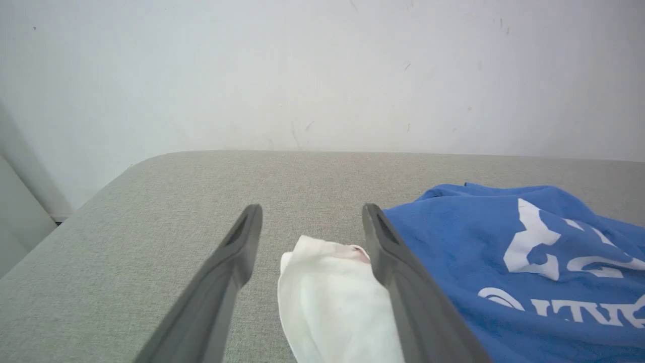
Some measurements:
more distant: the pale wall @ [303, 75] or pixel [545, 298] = the pale wall @ [303, 75]
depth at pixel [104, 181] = 70.8 centimetres
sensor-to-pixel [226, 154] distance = 44.3 centimetres
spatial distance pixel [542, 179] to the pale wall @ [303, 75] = 45.4 centimetres
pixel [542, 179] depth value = 35.5 centimetres
